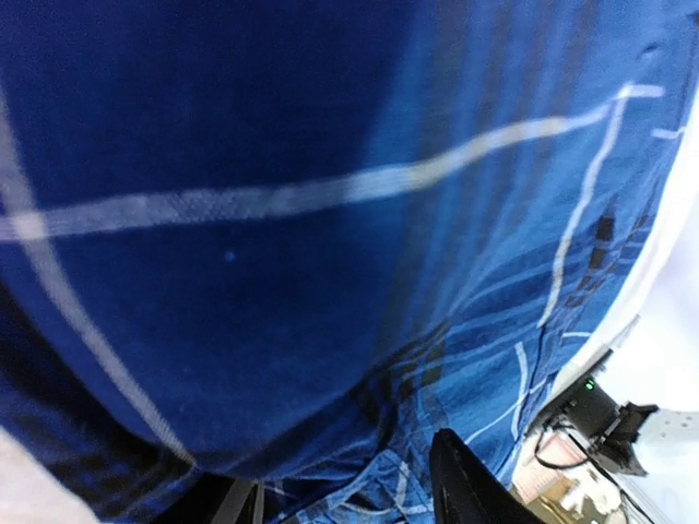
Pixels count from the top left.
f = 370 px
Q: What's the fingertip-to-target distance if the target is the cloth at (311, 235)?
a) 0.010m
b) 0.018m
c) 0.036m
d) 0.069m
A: d)
